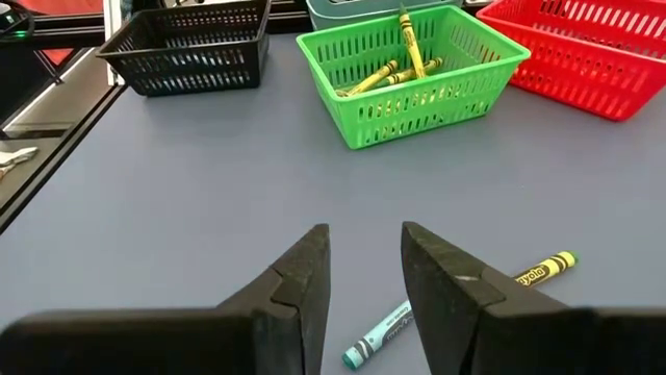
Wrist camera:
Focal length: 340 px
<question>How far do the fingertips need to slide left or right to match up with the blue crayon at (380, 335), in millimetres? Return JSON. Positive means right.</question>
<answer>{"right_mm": 13}</answer>
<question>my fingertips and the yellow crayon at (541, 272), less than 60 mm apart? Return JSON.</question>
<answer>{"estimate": false}</answer>
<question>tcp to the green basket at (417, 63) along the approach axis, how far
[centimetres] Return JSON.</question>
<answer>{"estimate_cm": 22.2}</answer>
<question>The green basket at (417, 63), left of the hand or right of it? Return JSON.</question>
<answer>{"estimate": "right"}</answer>
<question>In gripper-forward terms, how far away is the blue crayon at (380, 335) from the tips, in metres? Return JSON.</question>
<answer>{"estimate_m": 0.035}</answer>
